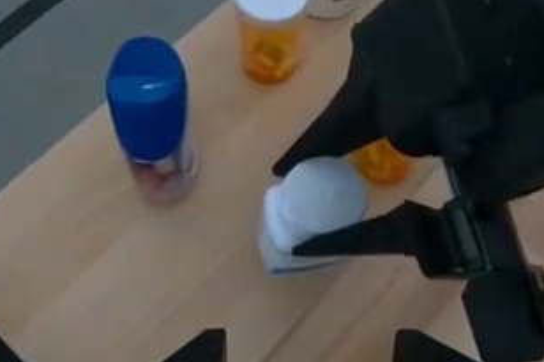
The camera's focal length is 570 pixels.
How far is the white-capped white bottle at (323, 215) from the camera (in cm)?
28.5
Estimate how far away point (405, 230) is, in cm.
22.0
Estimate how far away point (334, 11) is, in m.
0.408
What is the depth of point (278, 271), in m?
0.309
